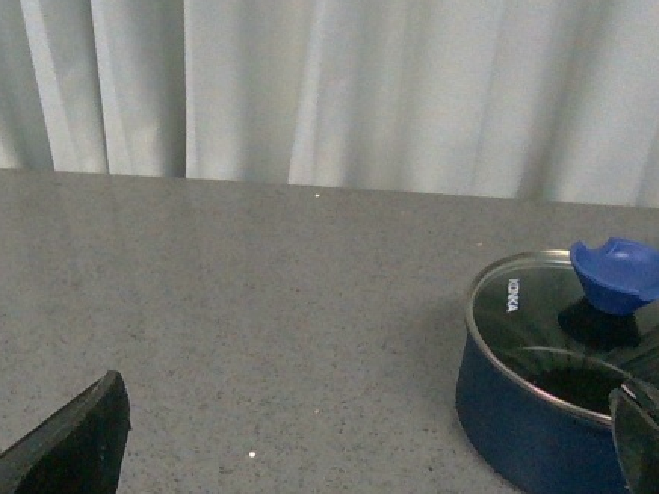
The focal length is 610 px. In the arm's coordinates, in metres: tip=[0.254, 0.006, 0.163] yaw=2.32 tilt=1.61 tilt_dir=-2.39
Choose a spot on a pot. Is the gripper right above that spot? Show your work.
Pot: at (537, 420)
Spot straight below the gripper: below the image
Gap right in the image ≈ 0.122 m
Gap up in the image ≈ 0.176 m
Image right, in the arm's axes = (cos(yaw), sin(yaw)) = (cos(2.32), sin(2.32)) = (-0.681, 0.732)
Image up, in the arm's axes = (-sin(yaw), cos(yaw)) = (-0.732, -0.681)
Move = gap right × image right + gap up × image up = 0.122 × (-0.681, 0.732) + 0.176 × (-0.732, -0.681) = (-0.212, -0.031) m
New position = tip + move = (0.254, 0.006) + (-0.212, -0.031) = (0.042, -0.025) m
Length of the move = √((-0.212)² + (-0.031)²) = 0.214 m
Lined up (within 0.02 m)? 0.214 ≥ 0.02, so no
